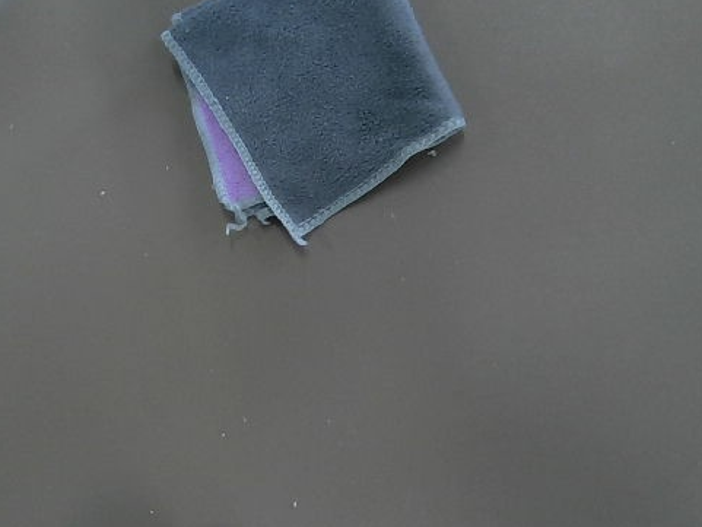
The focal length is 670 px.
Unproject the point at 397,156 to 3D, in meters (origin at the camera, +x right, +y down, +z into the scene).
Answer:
(0.023, -0.052, 0.331)

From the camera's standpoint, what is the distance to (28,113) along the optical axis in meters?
0.392

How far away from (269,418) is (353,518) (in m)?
0.068

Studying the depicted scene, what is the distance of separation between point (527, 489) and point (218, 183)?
0.220m

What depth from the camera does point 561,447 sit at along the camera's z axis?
1.067 feet

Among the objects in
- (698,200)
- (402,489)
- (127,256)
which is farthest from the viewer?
(127,256)

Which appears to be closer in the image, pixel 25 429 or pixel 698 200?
pixel 698 200

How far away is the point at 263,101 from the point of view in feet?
1.150

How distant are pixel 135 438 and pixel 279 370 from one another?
0.310ft

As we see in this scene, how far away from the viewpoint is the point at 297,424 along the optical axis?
1.162 feet

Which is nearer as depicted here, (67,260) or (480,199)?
(480,199)

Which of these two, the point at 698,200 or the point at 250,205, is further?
the point at 250,205

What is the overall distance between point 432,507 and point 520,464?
0.049 metres

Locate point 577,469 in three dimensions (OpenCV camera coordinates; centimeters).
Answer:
(10.8, 9.8, 32.3)

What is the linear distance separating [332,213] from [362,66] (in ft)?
0.247

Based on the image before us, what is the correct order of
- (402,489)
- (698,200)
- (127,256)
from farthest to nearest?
(127,256) > (402,489) > (698,200)

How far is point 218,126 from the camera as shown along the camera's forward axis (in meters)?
0.357

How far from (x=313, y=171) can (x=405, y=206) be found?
0.164 feet

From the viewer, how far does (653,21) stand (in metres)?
0.320

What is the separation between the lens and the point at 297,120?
34.6 centimetres

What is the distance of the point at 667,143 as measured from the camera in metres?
0.318

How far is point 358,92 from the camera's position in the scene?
0.340m

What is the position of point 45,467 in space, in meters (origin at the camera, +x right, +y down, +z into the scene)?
(-0.177, 0.119, 0.386)
